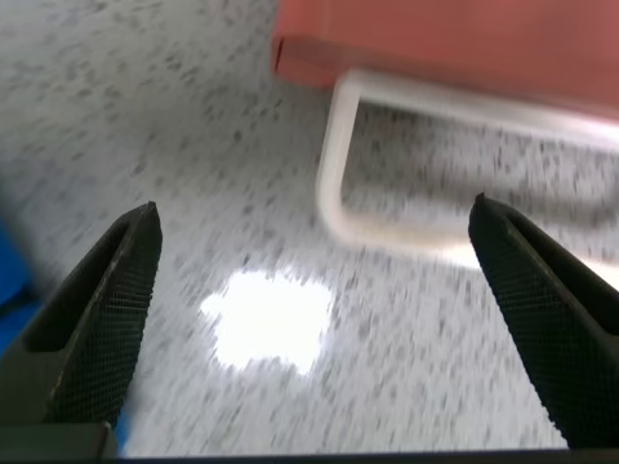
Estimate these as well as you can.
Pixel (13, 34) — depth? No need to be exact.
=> ~15 cm
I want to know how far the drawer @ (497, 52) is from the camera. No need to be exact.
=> ~10 cm
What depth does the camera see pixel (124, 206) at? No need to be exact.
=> ~17 cm
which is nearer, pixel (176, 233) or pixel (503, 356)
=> Pixel (176, 233)
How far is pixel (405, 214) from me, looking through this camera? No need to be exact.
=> ~19 cm
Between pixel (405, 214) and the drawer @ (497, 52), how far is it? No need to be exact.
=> ~10 cm
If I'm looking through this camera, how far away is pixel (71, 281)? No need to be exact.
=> ~8 cm
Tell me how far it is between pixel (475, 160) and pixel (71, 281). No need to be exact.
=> ~17 cm
